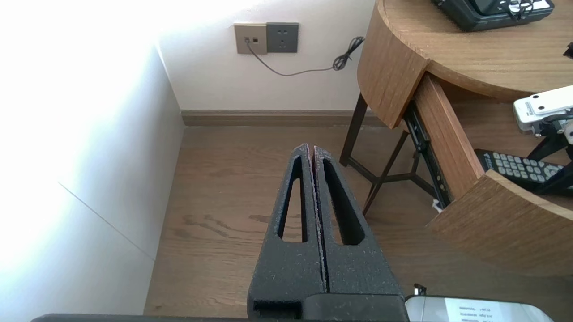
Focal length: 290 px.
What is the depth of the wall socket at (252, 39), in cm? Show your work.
Actual size: about 8.6 cm
Edges: (235, 39), (266, 39)
Apparent size = 266 - 235 = 31 px
Depth = focal length * actual size / apparent size = 290 * 8.6 / 31 = 80.5 cm
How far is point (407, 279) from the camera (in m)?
0.795
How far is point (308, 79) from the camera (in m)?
0.943
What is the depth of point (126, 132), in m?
0.670
